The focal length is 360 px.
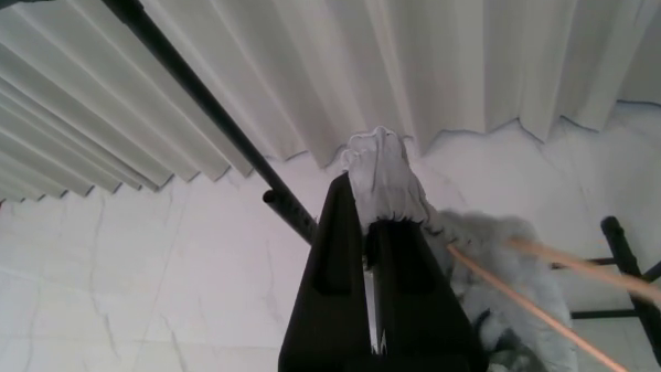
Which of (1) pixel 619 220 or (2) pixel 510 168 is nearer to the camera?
(1) pixel 619 220

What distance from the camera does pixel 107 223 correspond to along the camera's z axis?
1.796m

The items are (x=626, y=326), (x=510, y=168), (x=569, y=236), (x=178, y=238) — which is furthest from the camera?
(x=178, y=238)

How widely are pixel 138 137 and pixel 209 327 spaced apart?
829 mm

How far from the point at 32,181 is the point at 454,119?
211.8cm

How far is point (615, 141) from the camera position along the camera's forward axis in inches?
46.59

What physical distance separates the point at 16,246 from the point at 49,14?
1.540 m

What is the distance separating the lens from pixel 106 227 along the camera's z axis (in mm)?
1780

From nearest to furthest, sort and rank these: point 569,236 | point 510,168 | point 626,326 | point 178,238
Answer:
1. point 626,326
2. point 569,236
3. point 510,168
4. point 178,238

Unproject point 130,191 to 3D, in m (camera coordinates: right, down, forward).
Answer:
(-1.044, 0.029, 1.856)

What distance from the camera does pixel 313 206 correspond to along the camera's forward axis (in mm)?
1425

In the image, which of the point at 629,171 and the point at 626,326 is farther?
the point at 629,171

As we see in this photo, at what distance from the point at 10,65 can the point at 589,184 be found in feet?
6.484

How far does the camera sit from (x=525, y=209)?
1.166 meters

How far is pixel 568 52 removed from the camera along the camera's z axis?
97.6 centimetres

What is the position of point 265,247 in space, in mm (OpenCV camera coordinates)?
(-258, 246, 1419)

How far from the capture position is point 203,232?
1562 mm

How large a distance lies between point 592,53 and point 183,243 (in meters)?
1.618

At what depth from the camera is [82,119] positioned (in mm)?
1421

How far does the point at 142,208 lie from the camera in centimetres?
176.4

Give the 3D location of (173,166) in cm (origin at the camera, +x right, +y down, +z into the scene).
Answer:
(-72.8, -9.2, 165.8)

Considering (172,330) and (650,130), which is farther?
(172,330)

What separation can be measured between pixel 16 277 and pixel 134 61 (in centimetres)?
147.8
